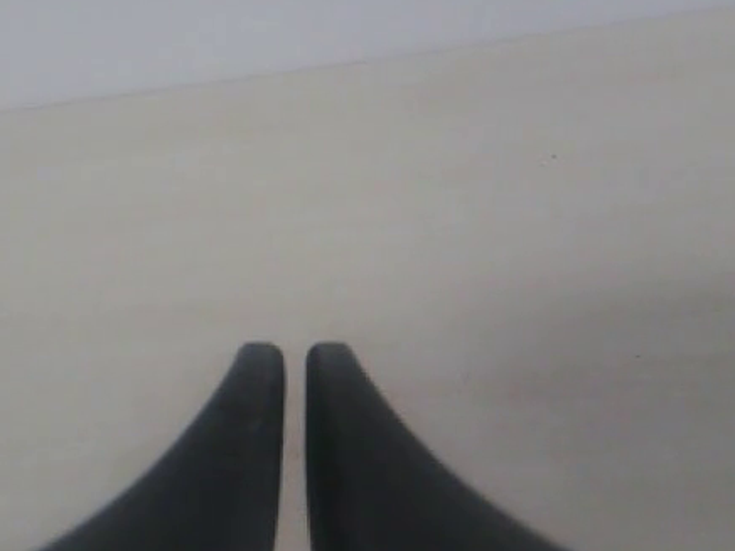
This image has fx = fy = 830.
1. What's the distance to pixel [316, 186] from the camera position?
20.3 inches
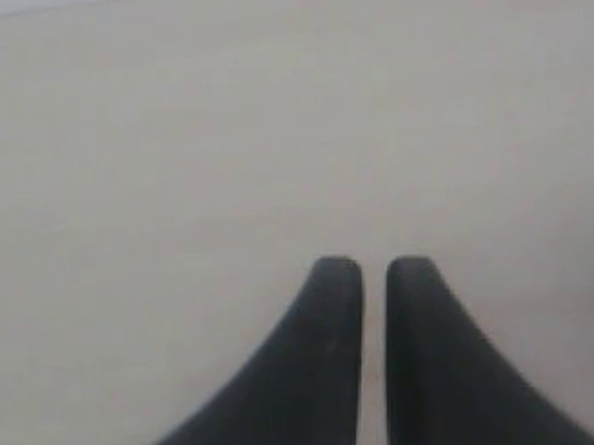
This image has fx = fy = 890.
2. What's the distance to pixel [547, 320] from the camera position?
14.0 inches
